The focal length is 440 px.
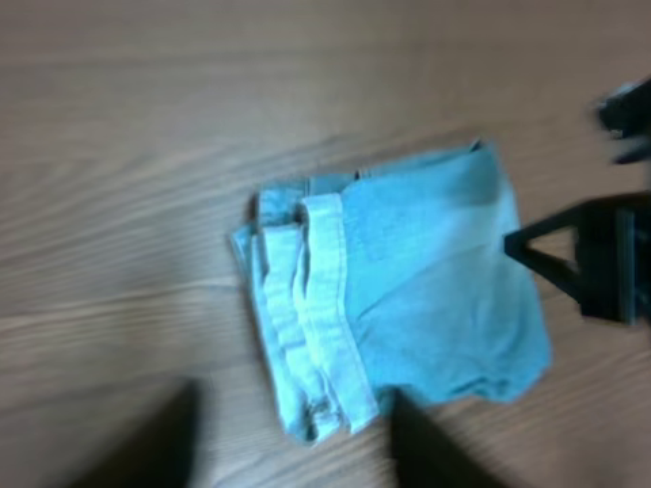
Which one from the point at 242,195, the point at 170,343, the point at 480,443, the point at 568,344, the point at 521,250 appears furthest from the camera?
the point at 568,344

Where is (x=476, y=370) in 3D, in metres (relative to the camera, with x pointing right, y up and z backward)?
(0.146, -0.123, -0.435)

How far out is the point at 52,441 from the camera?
0.34 metres

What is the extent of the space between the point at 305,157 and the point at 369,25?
16.7cm

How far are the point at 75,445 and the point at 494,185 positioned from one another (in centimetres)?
45.8

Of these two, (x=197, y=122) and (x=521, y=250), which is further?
(x=197, y=122)

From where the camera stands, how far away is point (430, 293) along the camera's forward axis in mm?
442

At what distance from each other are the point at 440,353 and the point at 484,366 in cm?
4.9

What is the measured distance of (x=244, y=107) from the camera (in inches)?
16.61

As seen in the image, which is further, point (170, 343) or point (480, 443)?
point (480, 443)

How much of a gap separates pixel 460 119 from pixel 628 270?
0.29 m

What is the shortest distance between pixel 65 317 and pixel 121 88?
8.24 inches

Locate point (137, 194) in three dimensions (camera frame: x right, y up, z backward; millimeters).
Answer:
(-169, 44, -384)

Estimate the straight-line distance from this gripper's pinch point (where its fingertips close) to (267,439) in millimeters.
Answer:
340

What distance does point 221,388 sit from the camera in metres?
0.39

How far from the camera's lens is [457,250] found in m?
0.45

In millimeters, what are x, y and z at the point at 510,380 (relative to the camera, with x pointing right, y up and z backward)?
(181, -134, -442)

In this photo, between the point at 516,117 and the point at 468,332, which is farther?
the point at 516,117

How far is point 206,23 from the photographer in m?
0.42

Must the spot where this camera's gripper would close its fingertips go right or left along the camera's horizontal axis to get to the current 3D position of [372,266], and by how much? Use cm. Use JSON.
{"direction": "right", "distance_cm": 5.0}

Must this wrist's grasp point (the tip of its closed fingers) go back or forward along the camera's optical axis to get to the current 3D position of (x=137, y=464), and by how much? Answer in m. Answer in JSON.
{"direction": "back", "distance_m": 0.035}

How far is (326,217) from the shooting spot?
37.4 centimetres

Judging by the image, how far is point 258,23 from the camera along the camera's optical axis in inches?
17.10

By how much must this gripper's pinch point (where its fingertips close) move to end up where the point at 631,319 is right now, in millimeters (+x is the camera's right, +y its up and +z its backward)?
(174, -7, -155)

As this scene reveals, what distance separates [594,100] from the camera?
555 millimetres

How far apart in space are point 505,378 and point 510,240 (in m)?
0.17

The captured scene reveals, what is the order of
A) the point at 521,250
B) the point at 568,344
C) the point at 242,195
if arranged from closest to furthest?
the point at 521,250 → the point at 242,195 → the point at 568,344
